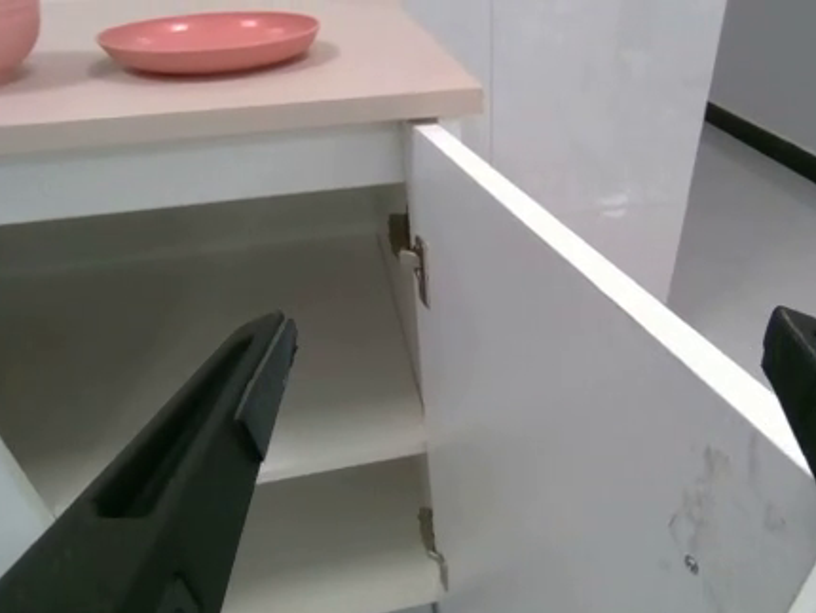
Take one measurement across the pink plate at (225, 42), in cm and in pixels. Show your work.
Physical size ≈ 14.8 cm
Opposite edges: (105, 49), (314, 37)
Size in the image = √((314 − 105)² + (49 − 37)²) = 209 px
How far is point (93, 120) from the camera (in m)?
0.387
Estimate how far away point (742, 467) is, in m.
0.201
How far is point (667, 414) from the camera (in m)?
0.235
